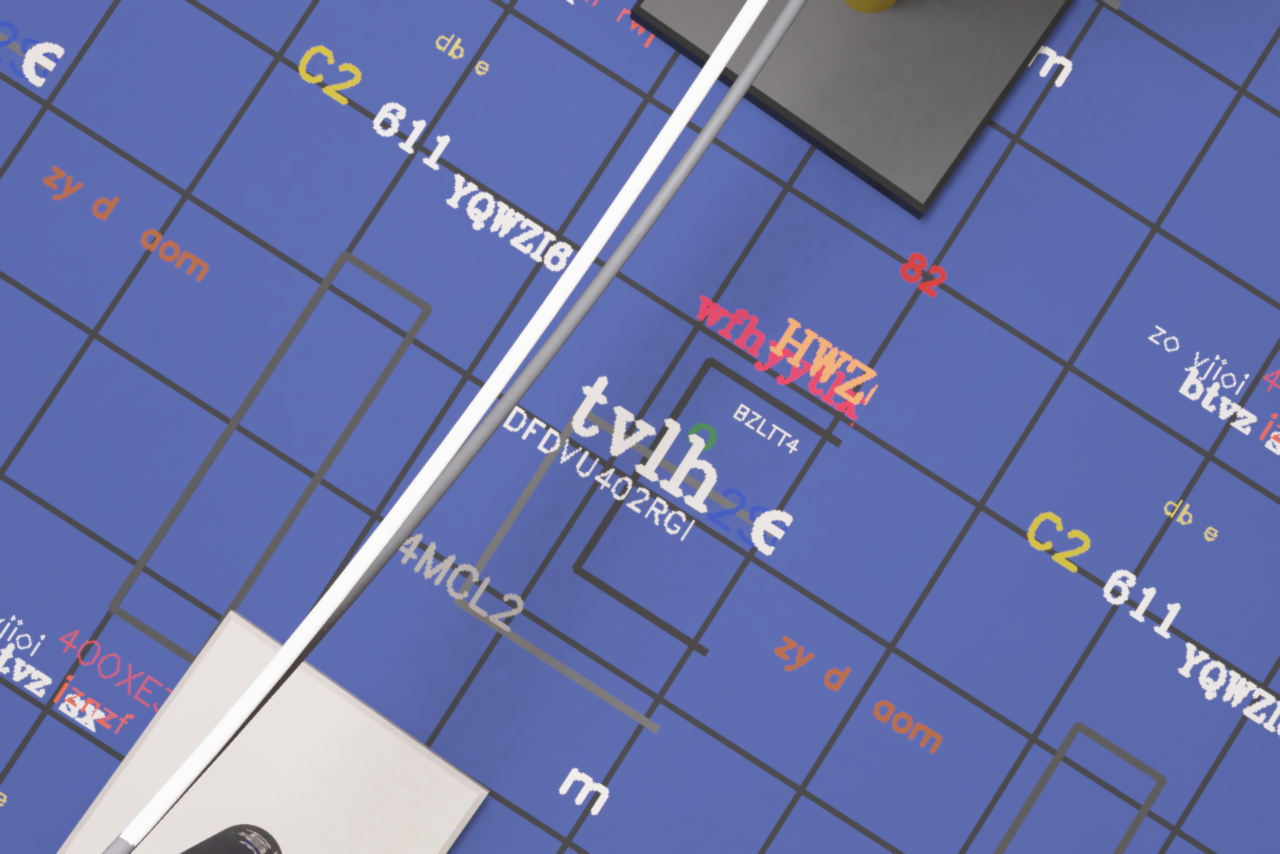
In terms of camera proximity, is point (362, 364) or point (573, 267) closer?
point (573, 267)

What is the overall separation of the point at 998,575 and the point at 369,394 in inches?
7.72

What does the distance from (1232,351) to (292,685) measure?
299 millimetres

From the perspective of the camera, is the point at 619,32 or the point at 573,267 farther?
the point at 619,32

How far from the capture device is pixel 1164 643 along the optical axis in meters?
0.797

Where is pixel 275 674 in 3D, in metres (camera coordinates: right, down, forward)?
(-0.065, 0.044, 0.476)

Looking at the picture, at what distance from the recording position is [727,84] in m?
0.803

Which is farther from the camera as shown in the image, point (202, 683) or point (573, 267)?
point (202, 683)

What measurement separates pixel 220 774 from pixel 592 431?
0.149 metres

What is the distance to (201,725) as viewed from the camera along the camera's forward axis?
773mm

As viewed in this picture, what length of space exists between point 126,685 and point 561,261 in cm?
18.1

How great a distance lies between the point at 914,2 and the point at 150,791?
1.063 feet

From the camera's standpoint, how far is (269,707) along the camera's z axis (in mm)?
774

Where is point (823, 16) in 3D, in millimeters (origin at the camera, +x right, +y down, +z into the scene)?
(55, -123, 794)

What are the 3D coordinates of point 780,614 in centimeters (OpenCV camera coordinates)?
(4.2, 5.6, 79.5)

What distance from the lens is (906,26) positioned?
0.795 meters

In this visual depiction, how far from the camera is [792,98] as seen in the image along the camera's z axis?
792mm

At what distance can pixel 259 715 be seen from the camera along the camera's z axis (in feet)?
2.538

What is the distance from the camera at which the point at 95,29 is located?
804mm

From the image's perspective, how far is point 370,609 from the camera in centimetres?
79.2

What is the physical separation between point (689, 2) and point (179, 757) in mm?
268
